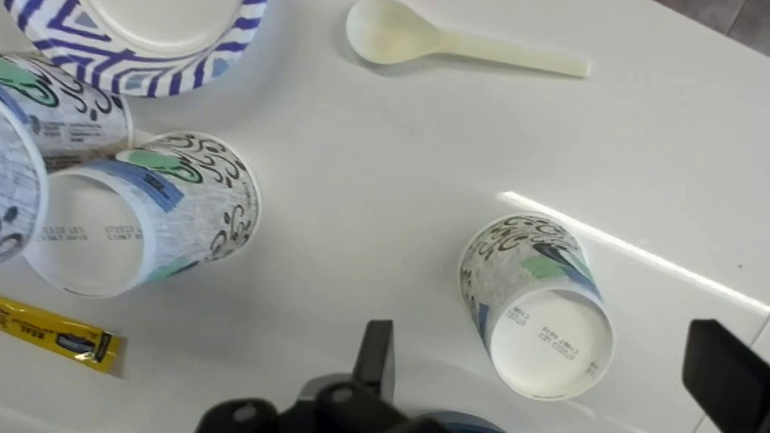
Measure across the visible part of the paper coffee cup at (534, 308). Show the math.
True span ≈ 6.1 cm
Edge pixels: (479, 333), (593, 282)
Span in pixels = √((593 - 479)² + (333 - 282)²) = 125 px
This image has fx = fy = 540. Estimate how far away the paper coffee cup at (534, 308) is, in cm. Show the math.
Depth = focal length × true span / span in pixels = 540 × 6.1 / 125 = 26.4 cm
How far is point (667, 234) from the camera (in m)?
0.358
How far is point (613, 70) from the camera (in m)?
0.329
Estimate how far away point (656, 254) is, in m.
0.362
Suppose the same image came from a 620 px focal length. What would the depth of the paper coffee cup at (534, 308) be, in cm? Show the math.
Depth = focal length × true span / span in pixels = 620 × 6.1 / 125 = 30.3 cm
